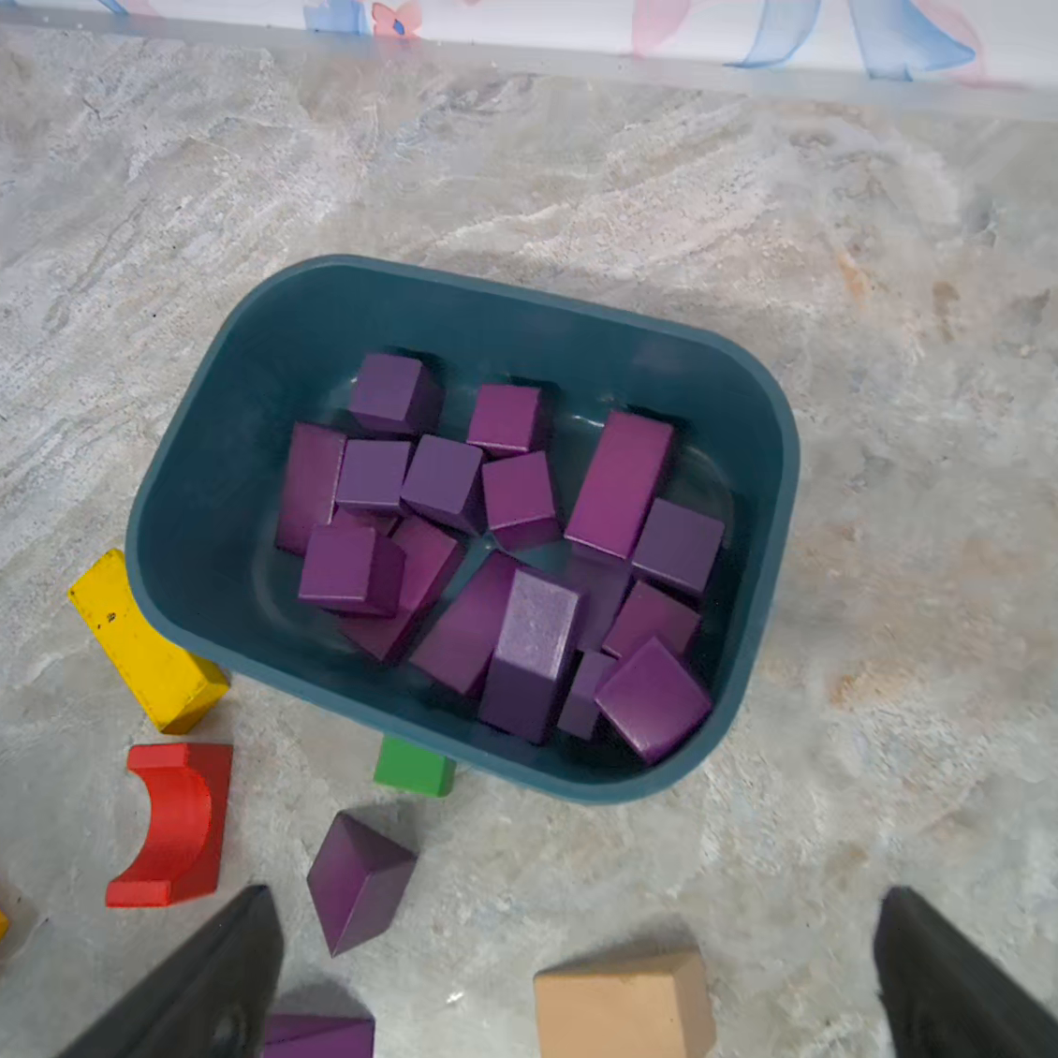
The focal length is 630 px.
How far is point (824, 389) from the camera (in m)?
0.286
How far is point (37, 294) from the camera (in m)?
0.378
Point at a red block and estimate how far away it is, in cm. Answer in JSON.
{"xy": [185, 774], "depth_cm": 26.4}
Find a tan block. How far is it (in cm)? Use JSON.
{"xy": [623, 1016], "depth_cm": 21.7}
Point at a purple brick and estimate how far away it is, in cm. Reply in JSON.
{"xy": [653, 699], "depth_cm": 21.4}
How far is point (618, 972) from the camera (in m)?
0.225
